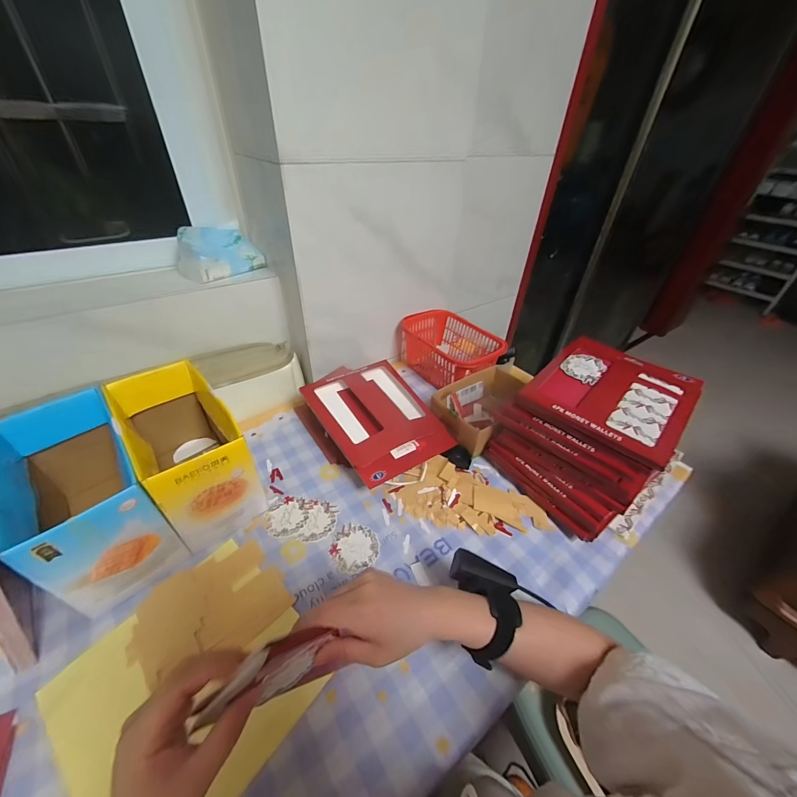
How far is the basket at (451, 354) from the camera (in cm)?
77.5
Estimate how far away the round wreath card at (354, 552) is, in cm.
47.1
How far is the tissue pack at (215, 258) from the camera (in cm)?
62.5
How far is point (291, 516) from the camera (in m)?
0.502
